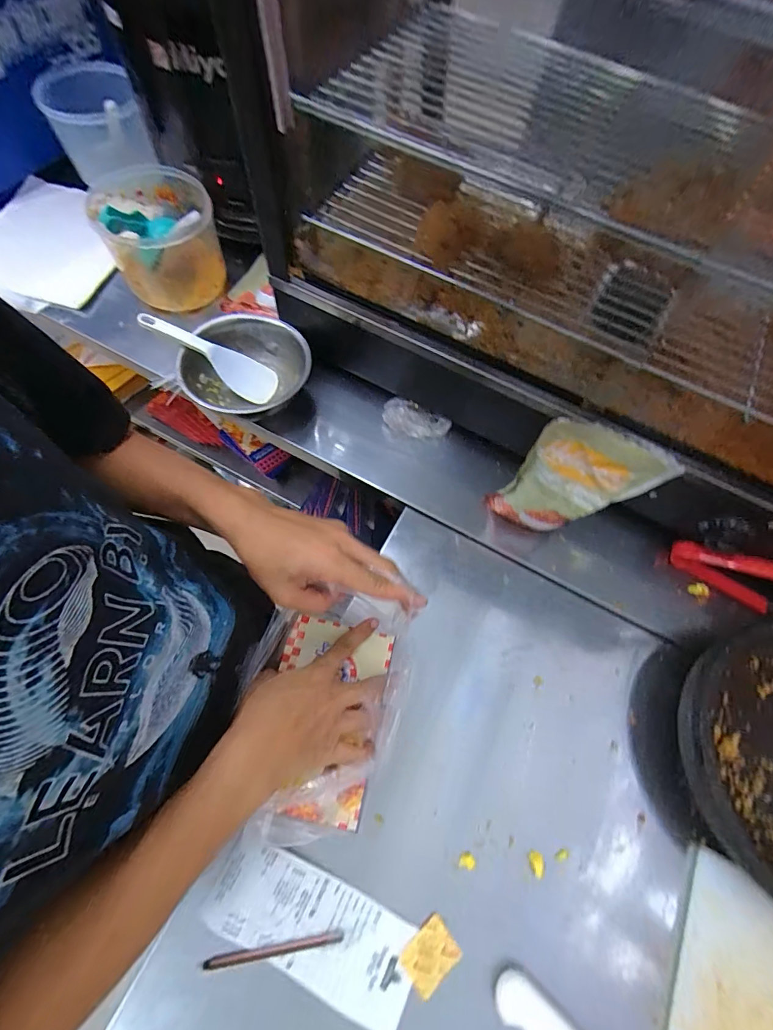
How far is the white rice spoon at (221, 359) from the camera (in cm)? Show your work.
Opposite edges: (139, 313), (274, 396)
True size parallel to the image plane ≈ 23.0 cm
Size in pixels = √((274 - 139)² + (396 - 313)²) = 158 px
Focal length ≈ 410 px
Distance = focal length × true size / size in pixels = 410 × 23.0 / 158 = 59.7 cm
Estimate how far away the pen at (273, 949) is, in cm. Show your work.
Opposite edges: (201, 965), (344, 935)
True size parallel to the image plane ≈ 13.4 cm
Size in pixels = √((344 - 201)² + (965 - 935)²) = 146 px
Distance = focal length × true size / size in pixels = 410 × 13.4 / 146 = 37.6 cm
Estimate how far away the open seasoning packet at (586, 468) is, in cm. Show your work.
Opposite edges: (489, 508), (652, 443)
True size parallel to the image plane ≈ 20.0 cm
Size in pixels = √((652 - 489)² + (508 - 443)²) = 175 px
Distance = focal length × true size / size in pixels = 410 × 20.0 / 175 = 46.9 cm
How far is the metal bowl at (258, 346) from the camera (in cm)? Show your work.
Opposite edges: (177, 363), (312, 363)
True size parallel to the image plane ≈ 20.3 cm
Size in pixels = 312 - 177 = 135 px
Distance = focal length × true size / size in pixels = 410 × 20.3 / 135 = 61.7 cm
